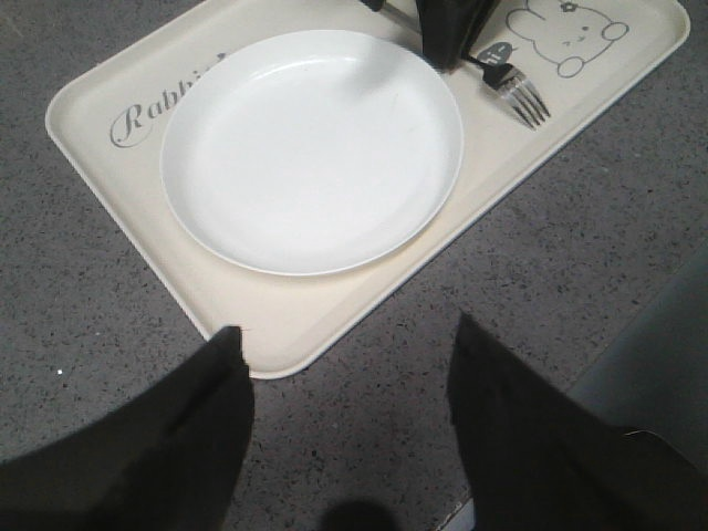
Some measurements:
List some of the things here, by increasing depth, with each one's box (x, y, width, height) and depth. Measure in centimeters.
- white plate: [160, 30, 304, 245], 34.6 cm
- cream rectangular tray: [46, 0, 643, 378], 36.7 cm

